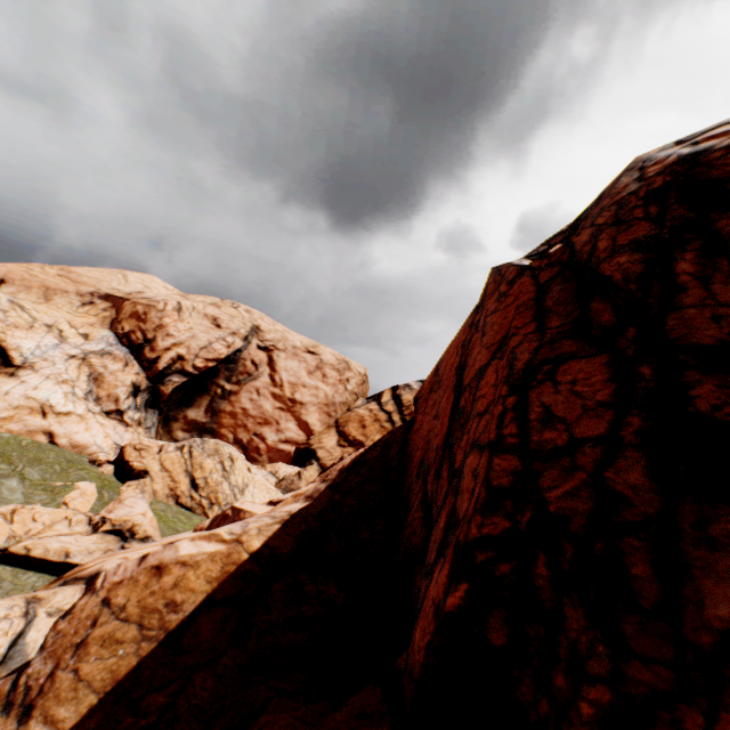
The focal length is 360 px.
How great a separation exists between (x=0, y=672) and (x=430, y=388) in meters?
15.0

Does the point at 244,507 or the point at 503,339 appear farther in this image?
the point at 244,507

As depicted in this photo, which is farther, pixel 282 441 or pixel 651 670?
pixel 282 441

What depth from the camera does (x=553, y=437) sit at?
17.8ft

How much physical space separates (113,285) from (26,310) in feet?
42.0

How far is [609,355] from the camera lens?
588 centimetres

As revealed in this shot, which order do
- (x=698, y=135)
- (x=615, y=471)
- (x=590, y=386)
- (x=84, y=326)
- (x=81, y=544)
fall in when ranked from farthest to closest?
(x=84, y=326), (x=81, y=544), (x=698, y=135), (x=590, y=386), (x=615, y=471)

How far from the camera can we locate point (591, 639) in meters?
3.93

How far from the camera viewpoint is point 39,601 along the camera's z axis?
1197cm

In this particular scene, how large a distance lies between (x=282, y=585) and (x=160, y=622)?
303 centimetres

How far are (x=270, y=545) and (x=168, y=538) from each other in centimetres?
1070

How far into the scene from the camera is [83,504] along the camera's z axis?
20.1 m

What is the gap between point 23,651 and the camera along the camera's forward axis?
10680 mm

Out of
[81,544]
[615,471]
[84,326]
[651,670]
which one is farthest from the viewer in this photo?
[84,326]

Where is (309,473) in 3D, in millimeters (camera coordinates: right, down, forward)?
(-5219, 10277, 34438)

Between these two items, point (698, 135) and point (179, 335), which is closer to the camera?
point (698, 135)

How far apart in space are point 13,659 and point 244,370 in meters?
31.0

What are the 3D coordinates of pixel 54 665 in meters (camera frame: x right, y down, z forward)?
(-7.34, 7.10, 8.62)

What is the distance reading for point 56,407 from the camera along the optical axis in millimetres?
28062

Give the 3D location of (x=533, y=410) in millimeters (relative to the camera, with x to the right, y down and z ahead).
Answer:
(2721, 729, 5902)

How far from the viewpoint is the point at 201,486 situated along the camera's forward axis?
25.2 m

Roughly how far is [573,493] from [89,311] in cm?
4479

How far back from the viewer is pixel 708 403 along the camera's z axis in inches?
181
